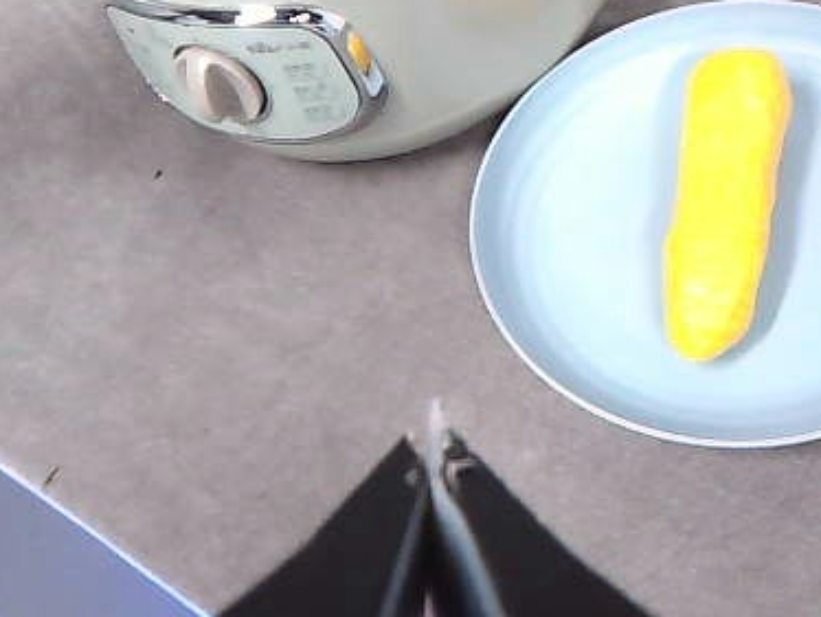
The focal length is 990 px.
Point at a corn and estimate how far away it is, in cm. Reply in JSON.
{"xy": [738, 88], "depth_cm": 38.1}
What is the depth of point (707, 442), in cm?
34.2
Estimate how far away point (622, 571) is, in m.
0.348
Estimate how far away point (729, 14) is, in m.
0.425
